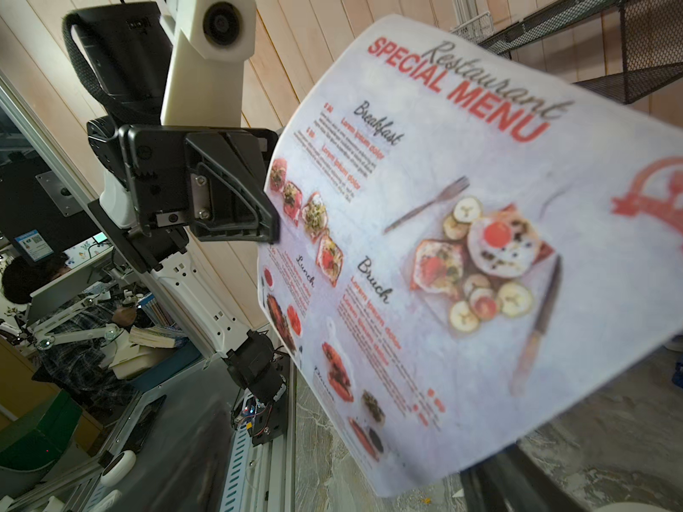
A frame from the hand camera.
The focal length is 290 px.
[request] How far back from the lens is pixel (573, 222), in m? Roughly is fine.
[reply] Estimated at 0.06 meters.
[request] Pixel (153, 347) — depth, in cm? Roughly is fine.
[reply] I'd say 85 centimeters.
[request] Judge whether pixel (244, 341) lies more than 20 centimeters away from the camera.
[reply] yes
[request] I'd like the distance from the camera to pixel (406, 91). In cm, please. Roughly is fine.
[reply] About 10 centimeters.
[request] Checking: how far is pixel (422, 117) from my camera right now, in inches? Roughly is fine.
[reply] Estimated at 4 inches.
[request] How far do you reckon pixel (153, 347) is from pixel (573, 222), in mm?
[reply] Roughly 1018 millimeters.
